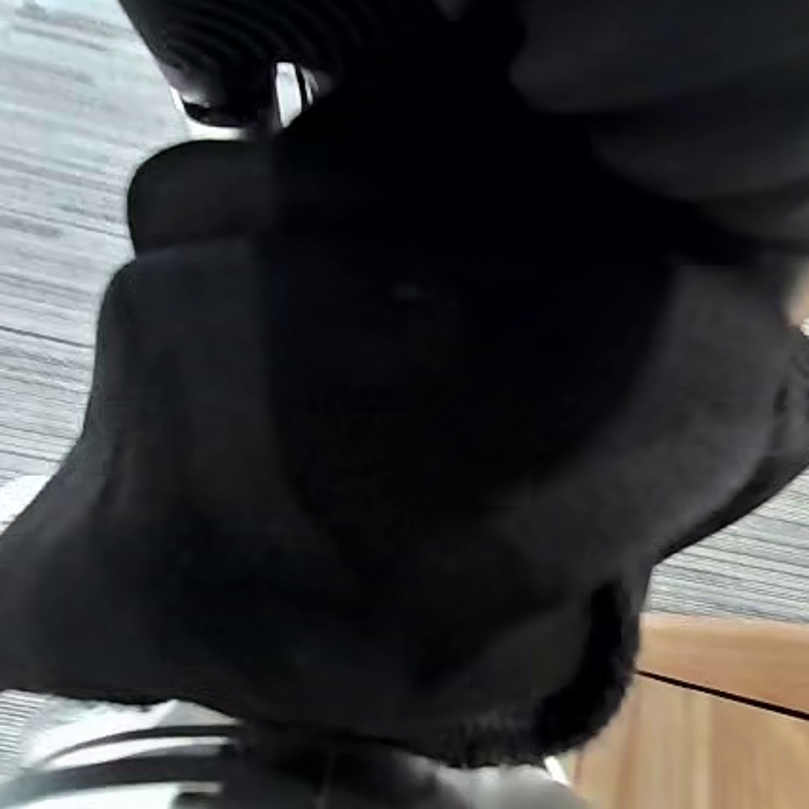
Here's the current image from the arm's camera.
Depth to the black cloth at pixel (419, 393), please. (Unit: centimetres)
6.5 cm
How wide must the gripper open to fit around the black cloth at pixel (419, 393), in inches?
3.1 in
